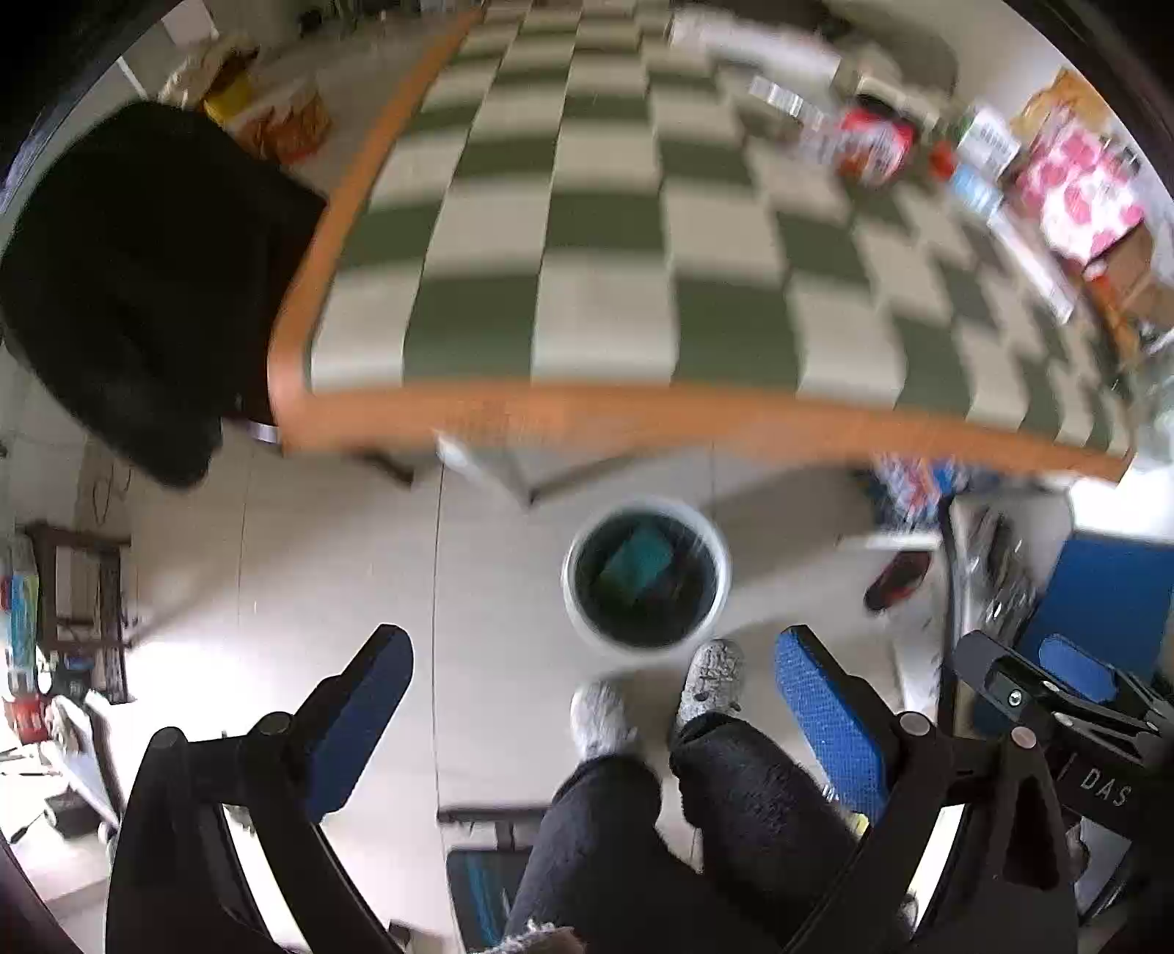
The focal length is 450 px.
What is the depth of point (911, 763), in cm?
5.1
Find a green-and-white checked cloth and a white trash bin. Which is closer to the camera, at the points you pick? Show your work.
Green-and-white checked cloth: at (588, 243), depth ≈ 22.9 cm
White trash bin: at (716, 580), depth ≈ 66.7 cm
Comparison: 22.9 < 66.7
Closer to the camera: green-and-white checked cloth
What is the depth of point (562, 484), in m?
0.937
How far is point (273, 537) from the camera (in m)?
0.910
